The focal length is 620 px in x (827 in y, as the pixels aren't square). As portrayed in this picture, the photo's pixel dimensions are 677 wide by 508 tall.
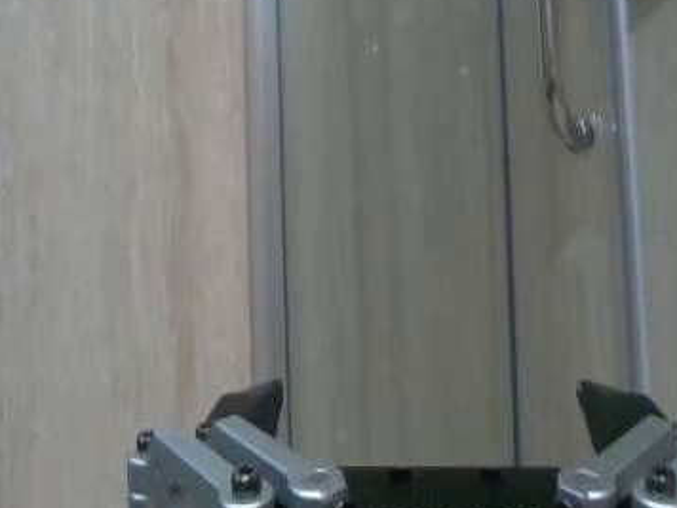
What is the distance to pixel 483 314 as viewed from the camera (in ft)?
1.633

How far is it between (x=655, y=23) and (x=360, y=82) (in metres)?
0.859

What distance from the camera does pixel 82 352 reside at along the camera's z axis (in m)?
0.677

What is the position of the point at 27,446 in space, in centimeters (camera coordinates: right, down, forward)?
(-30.5, 14.0, 65.3)

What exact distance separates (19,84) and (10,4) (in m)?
0.060

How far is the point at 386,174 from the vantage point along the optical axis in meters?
0.606

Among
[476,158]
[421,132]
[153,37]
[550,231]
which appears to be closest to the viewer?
[550,231]

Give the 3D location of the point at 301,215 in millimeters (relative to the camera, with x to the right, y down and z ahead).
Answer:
(-43, -35, 741)

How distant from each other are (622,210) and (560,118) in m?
0.066

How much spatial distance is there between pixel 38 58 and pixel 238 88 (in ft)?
0.704

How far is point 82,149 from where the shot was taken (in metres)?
0.673

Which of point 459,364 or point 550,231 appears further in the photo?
point 459,364

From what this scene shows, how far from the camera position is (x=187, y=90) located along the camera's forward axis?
0.731 m

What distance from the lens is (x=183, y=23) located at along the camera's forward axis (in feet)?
2.384

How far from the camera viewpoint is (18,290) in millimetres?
646

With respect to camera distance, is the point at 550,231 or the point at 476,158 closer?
the point at 550,231

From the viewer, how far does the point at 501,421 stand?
19.06 inches

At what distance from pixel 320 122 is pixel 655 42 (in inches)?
33.33

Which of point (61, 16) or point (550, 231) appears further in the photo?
point (61, 16)

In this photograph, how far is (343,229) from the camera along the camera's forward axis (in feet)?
2.204

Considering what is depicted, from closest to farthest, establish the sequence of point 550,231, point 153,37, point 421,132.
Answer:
point 550,231
point 421,132
point 153,37

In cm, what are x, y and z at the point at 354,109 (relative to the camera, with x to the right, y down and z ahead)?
(1.7, -11.5, 64.9)

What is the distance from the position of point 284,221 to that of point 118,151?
19.2cm
